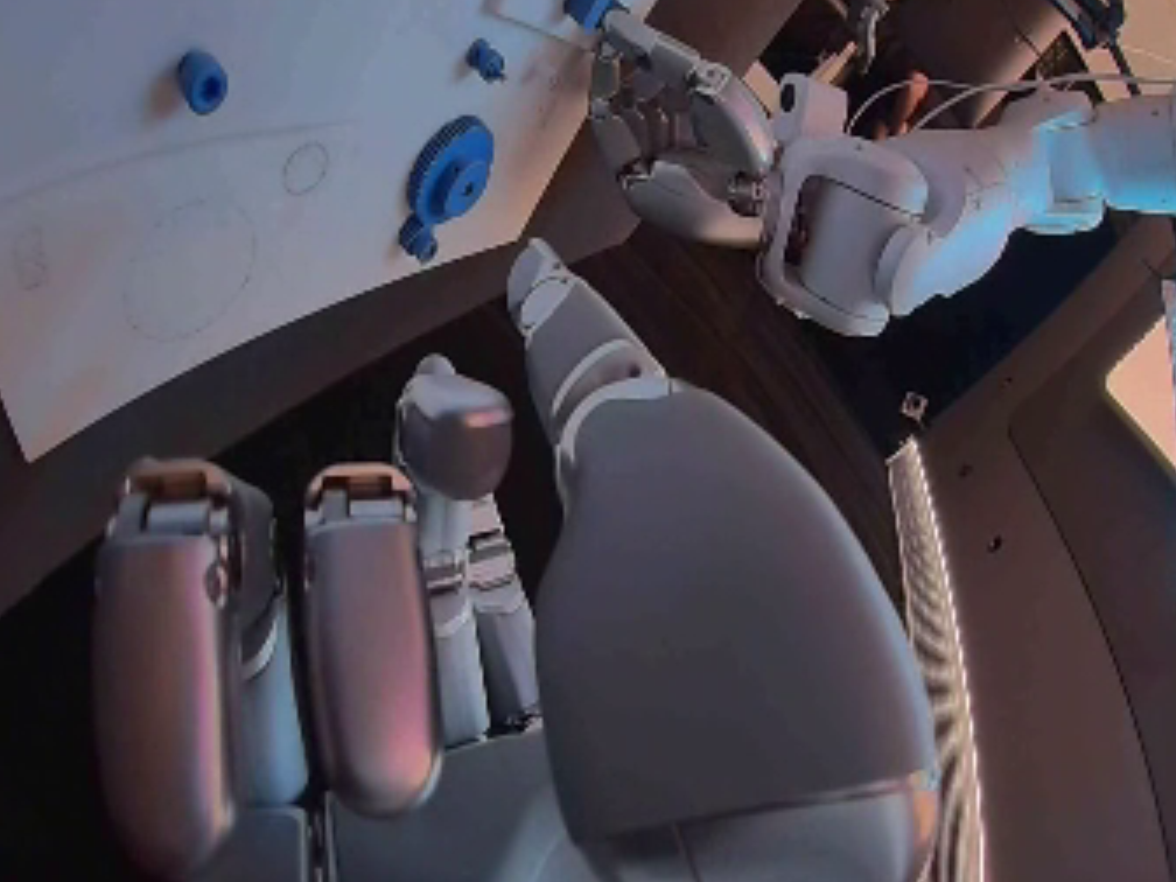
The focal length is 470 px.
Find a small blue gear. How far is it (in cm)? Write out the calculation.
Location: (453, 173)
Edges: (400, 237), (486, 130)
Apparent size = √((486 − 400)² + (237 − 130)²) = 137 px
Actual size ≈ 7.3 cm
Depth = focal length × actual size / apparent size = 470 × 7.3 / 137 = 25.0 cm
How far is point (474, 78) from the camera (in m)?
0.22
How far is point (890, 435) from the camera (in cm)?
208.0
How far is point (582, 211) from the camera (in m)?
0.51
